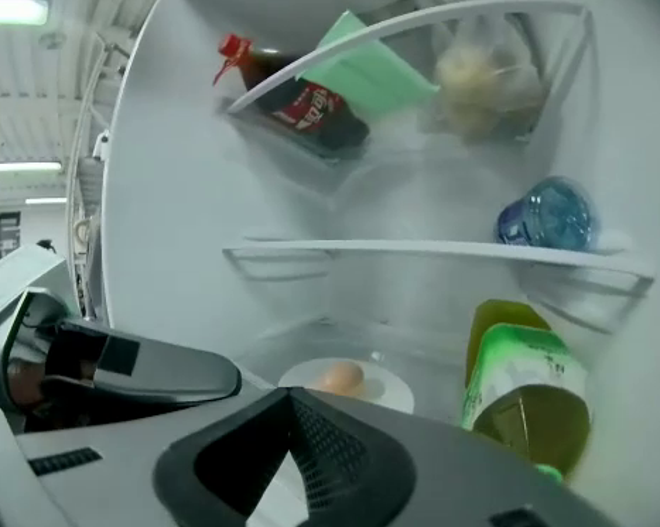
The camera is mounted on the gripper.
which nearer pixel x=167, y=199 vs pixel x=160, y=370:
Pixel x=160, y=370
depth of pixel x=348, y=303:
482 mm
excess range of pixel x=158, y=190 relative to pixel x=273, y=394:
105 mm
